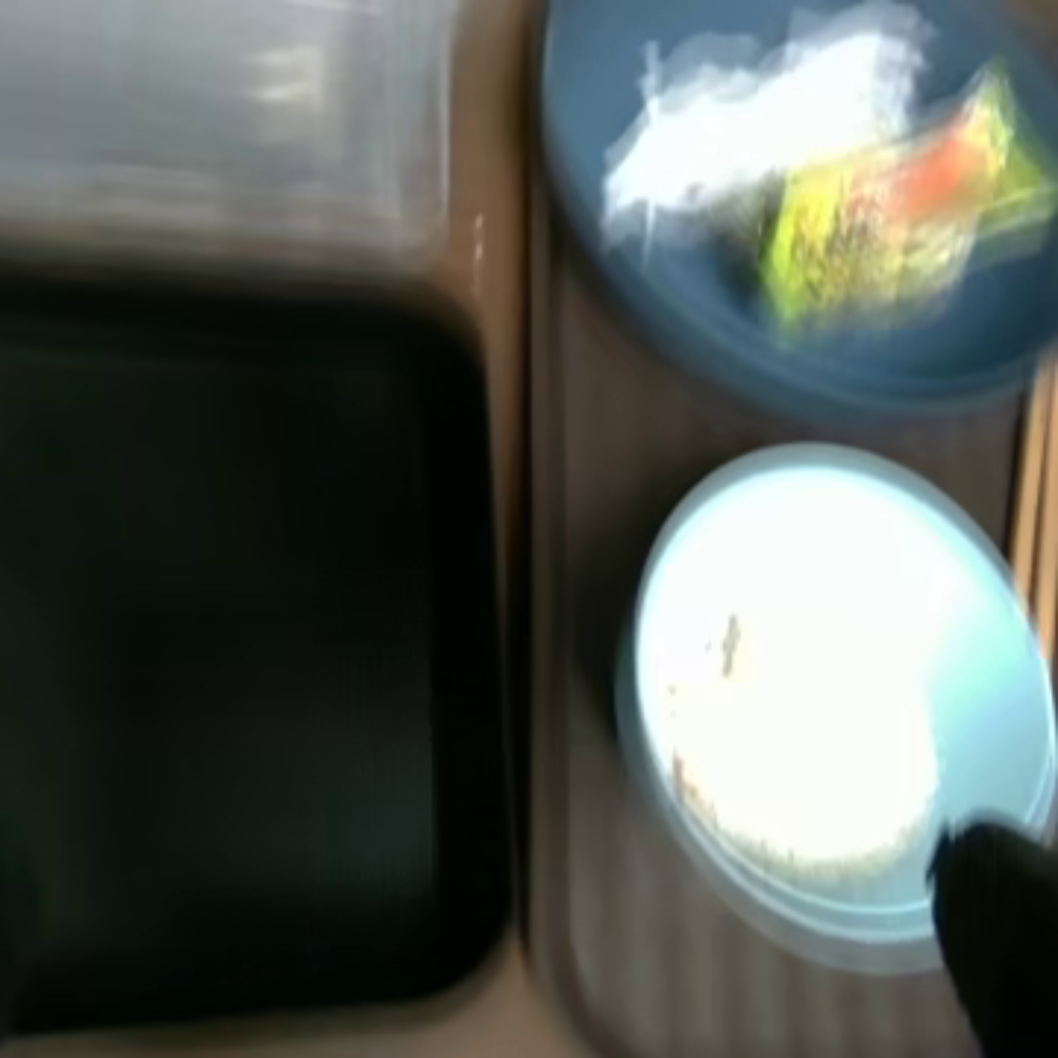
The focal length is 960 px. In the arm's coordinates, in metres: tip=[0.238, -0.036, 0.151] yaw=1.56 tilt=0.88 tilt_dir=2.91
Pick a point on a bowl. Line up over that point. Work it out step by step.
Bowl: pixel (847, 662)
Going straight down, the gripper lands at: (318, 902)
Gap right in the image ~ 0.151 m
Gap up in the image ~ 0.069 m
Image right, in the arm's axes = (cos(yaw), sin(yaw)) = (cos(1.56), sin(1.56)) = (0.011, 1.000)
Image up, in the arm's axes = (-sin(yaw), cos(yaw)) = (-1.000, 0.011)
Move = gap right * image right + gap up * image up = 0.151 * (0.011, 1.000) + 0.069 * (-1.000, 0.011) = (-0.067, 0.152) m
Goal = tip + move = (0.238, -0.036) + (-0.067, 0.152) = (0.171, 0.116) m
Length of the move = sqrt((-0.067)**2 + 0.152**2) = 0.166 m
Already lined up (within 0.02 m)? 0.166 >= 0.02, so no
